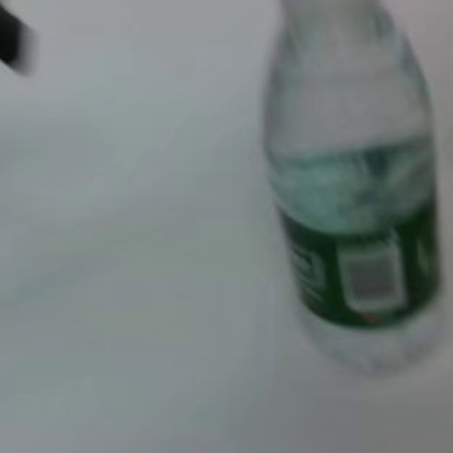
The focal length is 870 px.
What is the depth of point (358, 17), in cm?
27.8
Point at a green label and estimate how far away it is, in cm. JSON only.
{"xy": [371, 279], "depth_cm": 33.1}
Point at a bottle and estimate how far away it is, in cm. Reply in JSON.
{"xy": [350, 122], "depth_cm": 29.3}
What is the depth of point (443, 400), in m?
0.353
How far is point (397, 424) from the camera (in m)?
0.351
